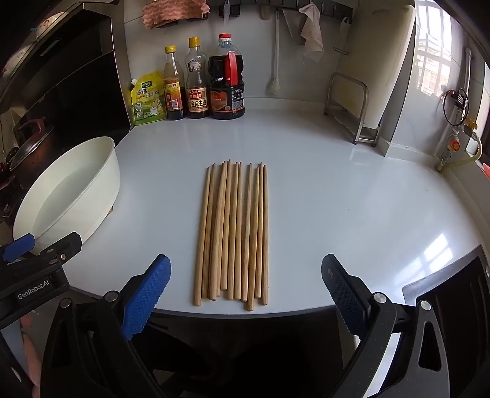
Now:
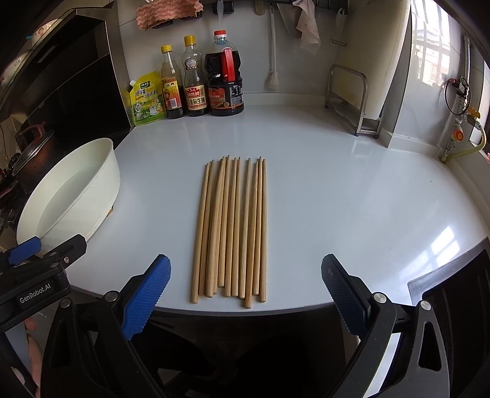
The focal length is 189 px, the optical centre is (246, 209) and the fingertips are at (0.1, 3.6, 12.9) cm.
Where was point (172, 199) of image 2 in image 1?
[173, 202]
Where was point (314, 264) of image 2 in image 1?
[313, 268]
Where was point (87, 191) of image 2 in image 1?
[88, 190]
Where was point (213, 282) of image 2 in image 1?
[216, 285]
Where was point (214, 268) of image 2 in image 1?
[217, 271]
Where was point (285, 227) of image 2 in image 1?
[286, 233]
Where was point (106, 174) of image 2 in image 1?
[107, 173]
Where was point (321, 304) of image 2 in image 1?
[322, 307]
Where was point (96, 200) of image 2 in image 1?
[97, 200]
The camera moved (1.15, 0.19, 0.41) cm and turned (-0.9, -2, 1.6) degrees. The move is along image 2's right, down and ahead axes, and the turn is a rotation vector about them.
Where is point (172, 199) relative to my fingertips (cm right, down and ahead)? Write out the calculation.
Same point in image 1: (173, 202)
Lens distortion: small
With the camera's turn undone = (173, 202) rotated by (0.9, 2, -1.6) degrees = (180, 201)
Disparity in x = 180 - 172 = 8 px, too small to triangulate
Estimated depth: about 27.8 cm
Right of the camera: about -11.5 cm
Down from the camera: about -1.5 cm
Offset = (right, down, depth) - fingertips = (-11.5, -1.5, 27.8) - (0.1, 3.6, 12.9) = (-11.6, -5.1, 14.9) cm
Is that point where the fingertips would close? no
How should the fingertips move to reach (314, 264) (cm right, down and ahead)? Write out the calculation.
Same point in image 1: (313, 268)
Lens distortion: small
With the camera's turn undone = (313, 268) rotated by (0.9, 2, -1.6) degrees = (322, 264)
Disparity in x = 322 - 314 = 8 px, too small to triangulate
Estimated depth: about 20.0 cm
Right of the camera: about 7.8 cm
Down from the camera: about 6.4 cm
Offset = (right, down, depth) - fingertips = (7.8, 6.4, 20.0) - (0.1, 3.6, 12.9) = (7.7, 2.8, 7.1) cm
Is that point where the fingertips would close? no
